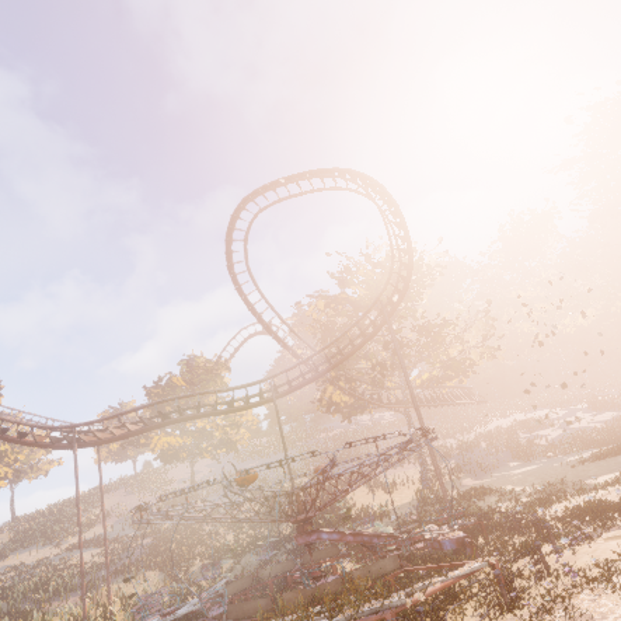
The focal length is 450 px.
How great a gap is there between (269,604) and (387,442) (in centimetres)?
5497

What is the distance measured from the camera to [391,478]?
4059cm

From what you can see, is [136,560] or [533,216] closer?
[136,560]

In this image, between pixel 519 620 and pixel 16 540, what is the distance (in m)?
60.7

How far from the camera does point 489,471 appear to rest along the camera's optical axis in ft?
113

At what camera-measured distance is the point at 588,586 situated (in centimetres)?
841

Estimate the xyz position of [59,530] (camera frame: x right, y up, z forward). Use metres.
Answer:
(-28.15, -25.00, 52.17)

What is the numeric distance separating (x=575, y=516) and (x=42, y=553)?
5086cm

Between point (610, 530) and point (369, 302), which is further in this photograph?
point (369, 302)

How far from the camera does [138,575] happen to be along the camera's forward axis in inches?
1217

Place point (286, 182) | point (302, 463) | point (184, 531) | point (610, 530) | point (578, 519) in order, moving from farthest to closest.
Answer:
point (302, 463), point (184, 531), point (286, 182), point (578, 519), point (610, 530)

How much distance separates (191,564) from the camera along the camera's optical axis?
29.9m

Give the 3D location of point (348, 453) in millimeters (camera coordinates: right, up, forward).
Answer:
(5221, -19142, 59117)

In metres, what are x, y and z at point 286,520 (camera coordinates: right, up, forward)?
(-0.71, -6.69, 14.15)

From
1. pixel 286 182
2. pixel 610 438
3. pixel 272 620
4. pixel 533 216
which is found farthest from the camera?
pixel 533 216

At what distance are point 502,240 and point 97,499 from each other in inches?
2636

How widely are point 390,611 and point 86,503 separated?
63.6 meters

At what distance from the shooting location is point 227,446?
4382cm

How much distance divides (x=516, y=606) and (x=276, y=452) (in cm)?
6537

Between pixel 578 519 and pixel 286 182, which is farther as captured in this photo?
pixel 286 182

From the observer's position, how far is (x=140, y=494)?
6171 cm

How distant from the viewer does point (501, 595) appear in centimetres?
911

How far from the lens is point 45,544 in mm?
48632
